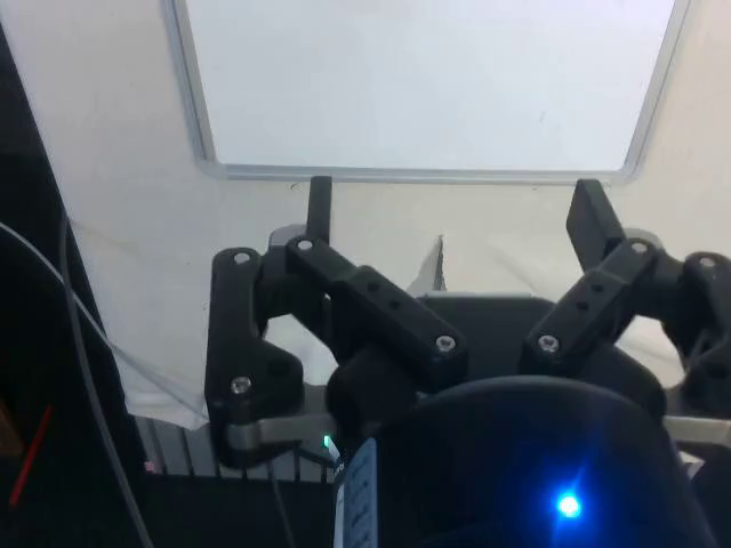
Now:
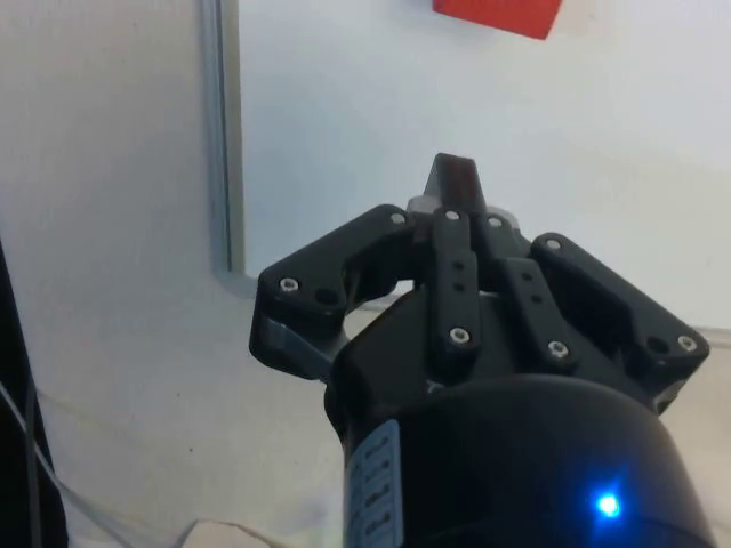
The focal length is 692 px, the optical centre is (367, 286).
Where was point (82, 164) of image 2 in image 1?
[94, 90]
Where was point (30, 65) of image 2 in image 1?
[51, 23]
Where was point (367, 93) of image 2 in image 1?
[274, 17]
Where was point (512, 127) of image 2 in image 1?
[377, 31]
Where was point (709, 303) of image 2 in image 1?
[549, 149]
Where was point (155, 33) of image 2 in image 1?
out of view
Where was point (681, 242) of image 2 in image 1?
[516, 104]
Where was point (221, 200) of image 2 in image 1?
[190, 106]
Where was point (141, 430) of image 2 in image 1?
[164, 295]
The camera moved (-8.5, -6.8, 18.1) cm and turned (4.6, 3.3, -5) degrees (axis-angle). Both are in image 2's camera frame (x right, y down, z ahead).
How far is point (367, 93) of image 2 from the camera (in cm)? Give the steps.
Same point in image 1: (274, 17)
Lens distortion: small
Corrected for the turn = (274, 17) rotated by (-4.6, -3.3, 5) degrees = (257, 69)
Parallax in x = 257 − 367 = -110 px
Pixels from centre = 257 − 367 = -110 px
Depth = (focal length × move right − pixels from centre × move ahead) ÷ parallax = (692 × (-8.5) − (-110) × 18.1) ÷ (-110) = (-5882 − (-1991)) ÷ (-110) = -3891 ÷ (-110) = 35.4 cm
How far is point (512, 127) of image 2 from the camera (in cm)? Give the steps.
Same point in image 1: (377, 31)
Lens distortion: small
Corrected for the turn = (377, 31) rotated by (-4.6, -3.3, 5) degrees = (357, 92)
Parallax in x = 357 − 512 = -155 px
Pixels from centre = 357 − 367 = -10 px
Depth = (focal length × move right − pixels from centre × move ahead) ÷ parallax = (692 × (-8.5) − (-10) × 18.1) ÷ (-155) = (-5882 − (-181)) ÷ (-155) = -5701 ÷ (-155) = 36.8 cm
